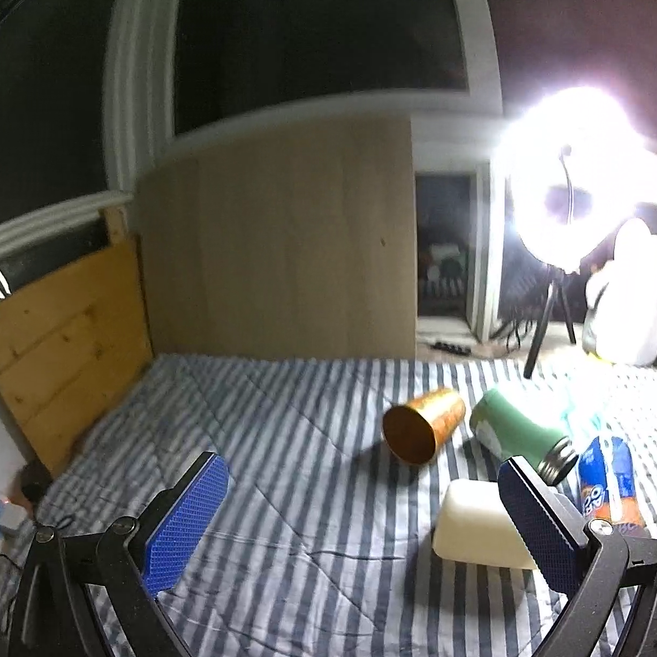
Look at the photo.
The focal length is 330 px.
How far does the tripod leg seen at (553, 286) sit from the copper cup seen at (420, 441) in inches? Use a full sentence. Going straight from the copper cup seen at (420, 441) to the tripod leg seen at (553, 286) covers 14.1 inches.
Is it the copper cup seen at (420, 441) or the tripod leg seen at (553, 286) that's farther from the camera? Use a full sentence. In this photo, of the copper cup seen at (420, 441) and the tripod leg seen at (553, 286), the more distant one is the tripod leg.
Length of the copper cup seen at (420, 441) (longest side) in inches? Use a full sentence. Lengthwise, the copper cup seen at (420, 441) comes in at around 3.9 inches.
